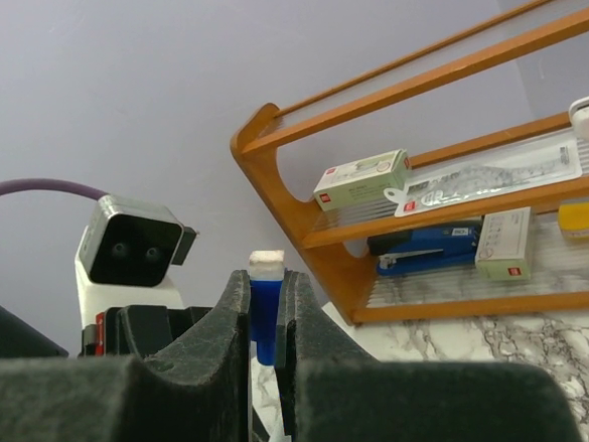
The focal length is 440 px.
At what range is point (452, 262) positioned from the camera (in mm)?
579

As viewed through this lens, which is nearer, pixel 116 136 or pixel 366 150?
pixel 116 136

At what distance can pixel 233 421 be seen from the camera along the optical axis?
62mm

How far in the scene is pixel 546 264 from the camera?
1.652 ft

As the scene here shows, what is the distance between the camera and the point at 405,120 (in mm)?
680

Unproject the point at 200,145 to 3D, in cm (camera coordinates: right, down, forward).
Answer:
(-12.7, -10.2, 59.2)

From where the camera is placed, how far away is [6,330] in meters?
0.24

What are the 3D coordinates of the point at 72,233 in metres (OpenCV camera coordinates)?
(-0.292, 0.016, 0.570)

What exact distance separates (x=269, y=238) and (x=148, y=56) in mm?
296

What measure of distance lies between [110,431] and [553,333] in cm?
50.7

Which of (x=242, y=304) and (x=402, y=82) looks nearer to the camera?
(x=242, y=304)

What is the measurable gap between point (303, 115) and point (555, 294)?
329mm

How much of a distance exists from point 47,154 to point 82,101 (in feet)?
0.26

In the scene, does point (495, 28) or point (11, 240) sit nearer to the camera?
point (495, 28)

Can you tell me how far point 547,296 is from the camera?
0.46 metres

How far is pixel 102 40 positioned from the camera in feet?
1.72

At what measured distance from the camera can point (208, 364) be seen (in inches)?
2.83
